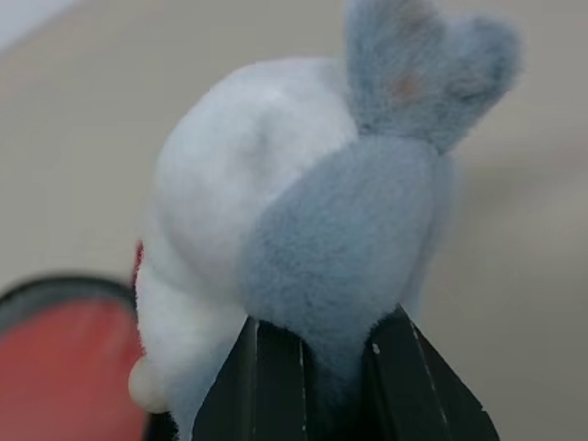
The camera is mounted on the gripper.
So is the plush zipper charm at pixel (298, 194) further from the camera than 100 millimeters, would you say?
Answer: No
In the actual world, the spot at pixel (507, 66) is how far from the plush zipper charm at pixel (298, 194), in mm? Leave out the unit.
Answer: 39
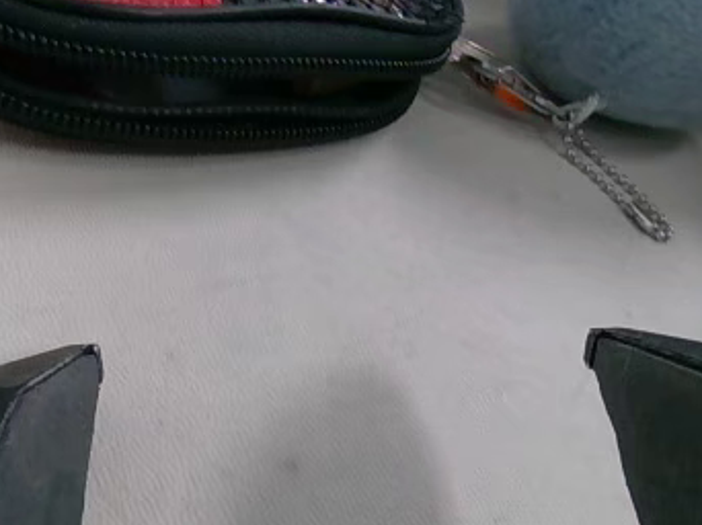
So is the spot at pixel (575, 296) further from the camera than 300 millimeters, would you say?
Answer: No
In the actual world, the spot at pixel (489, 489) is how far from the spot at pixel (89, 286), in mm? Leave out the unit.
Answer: 68
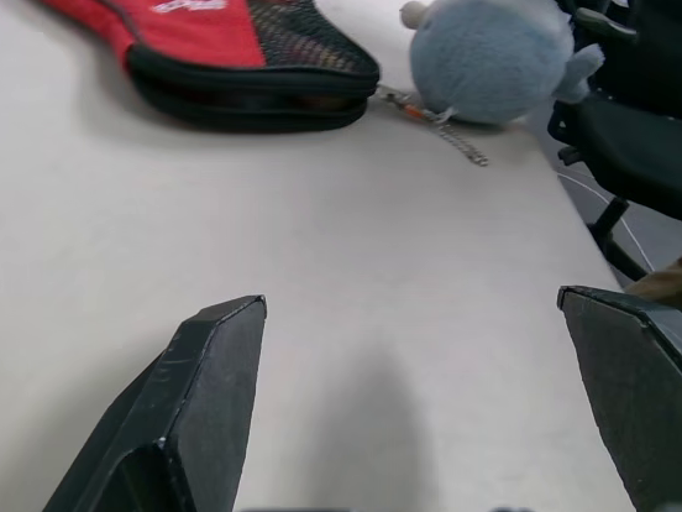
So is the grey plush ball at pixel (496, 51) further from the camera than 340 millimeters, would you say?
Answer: No
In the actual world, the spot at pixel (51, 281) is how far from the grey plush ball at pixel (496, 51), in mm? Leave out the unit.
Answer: 199
